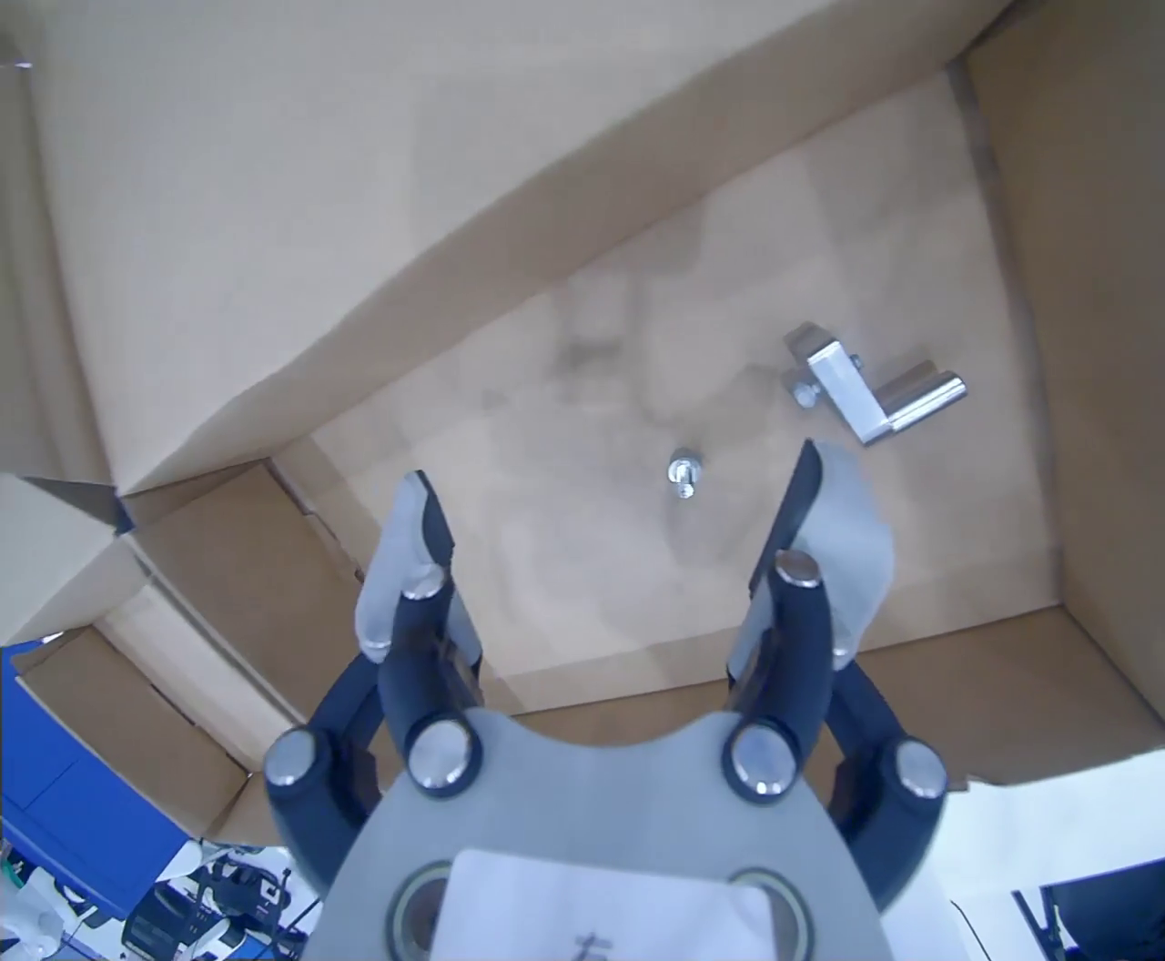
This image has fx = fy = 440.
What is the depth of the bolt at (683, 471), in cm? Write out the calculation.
Actual size ≈ 1.7 cm
Opposite edges: (677, 495), (690, 451)
Size in pixels = √((690 − 677)² + (495 − 451)²) = 46 px
Depth = focal length × actual size ÷ size in pixels = 440 × 1.7 ÷ 46 = 16.3 cm
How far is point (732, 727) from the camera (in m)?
0.061
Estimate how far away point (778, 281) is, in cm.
13.8
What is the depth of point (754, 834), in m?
0.051
